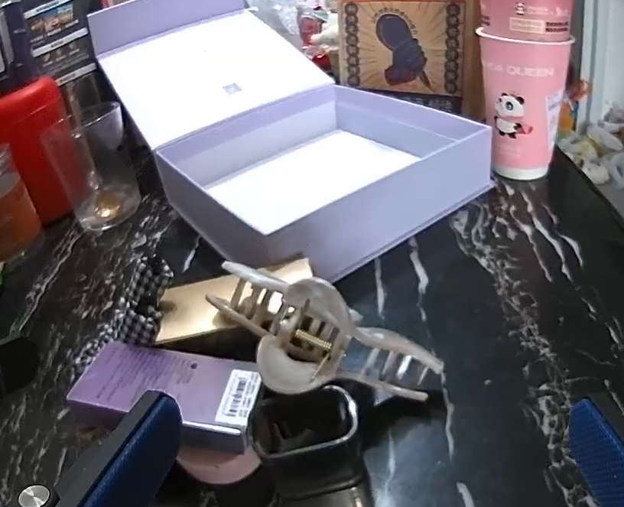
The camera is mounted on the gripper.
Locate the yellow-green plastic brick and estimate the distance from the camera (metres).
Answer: no yellow-green plastic brick visible
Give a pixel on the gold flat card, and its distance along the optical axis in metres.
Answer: [188, 315], 0.26 m
